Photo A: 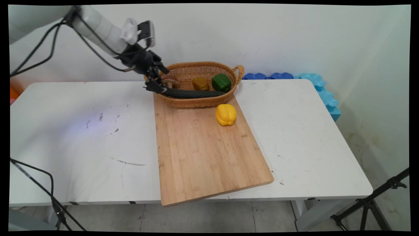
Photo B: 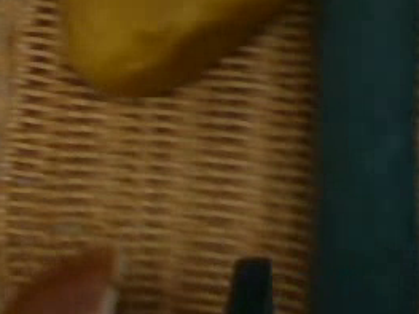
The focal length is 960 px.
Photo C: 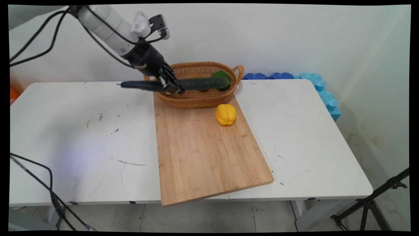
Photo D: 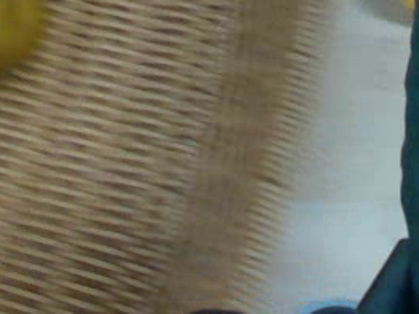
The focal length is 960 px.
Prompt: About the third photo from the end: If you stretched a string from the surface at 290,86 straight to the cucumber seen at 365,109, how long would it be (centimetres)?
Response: Just about 6.2 cm.

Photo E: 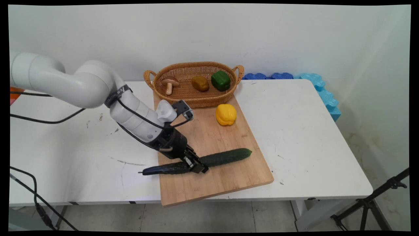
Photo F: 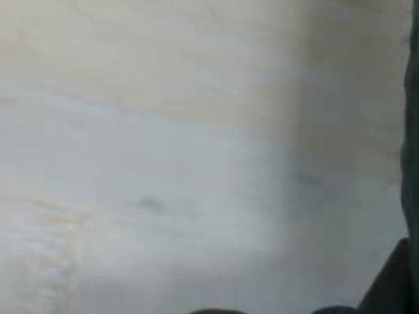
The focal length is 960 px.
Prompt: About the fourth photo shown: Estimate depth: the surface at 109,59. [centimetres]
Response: Approximately 38.3 cm.

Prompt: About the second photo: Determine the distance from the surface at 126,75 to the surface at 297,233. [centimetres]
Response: Around 8.2 cm.

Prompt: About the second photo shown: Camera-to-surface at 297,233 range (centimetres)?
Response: It's about 34.5 cm away.

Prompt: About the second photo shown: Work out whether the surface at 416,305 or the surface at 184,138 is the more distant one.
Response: The surface at 184,138, I'd say.

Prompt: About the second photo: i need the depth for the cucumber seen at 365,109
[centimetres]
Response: It's roughly 30.2 cm from the lens.

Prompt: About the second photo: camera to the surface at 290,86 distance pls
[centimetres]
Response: Depth: 36.1 cm.

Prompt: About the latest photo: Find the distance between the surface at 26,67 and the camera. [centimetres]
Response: Approximately 21.2 cm.

